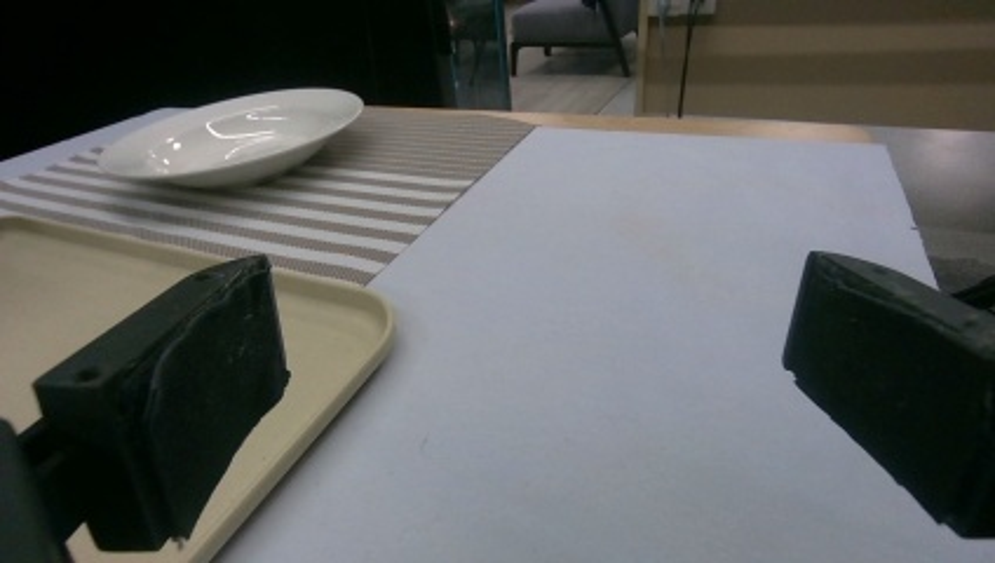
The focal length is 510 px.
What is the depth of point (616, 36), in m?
3.00
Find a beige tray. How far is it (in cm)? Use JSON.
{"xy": [80, 275], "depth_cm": 31.3}
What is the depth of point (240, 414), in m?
0.08
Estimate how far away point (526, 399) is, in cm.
20.2
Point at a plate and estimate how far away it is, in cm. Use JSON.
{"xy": [226, 146], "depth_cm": 47.9}
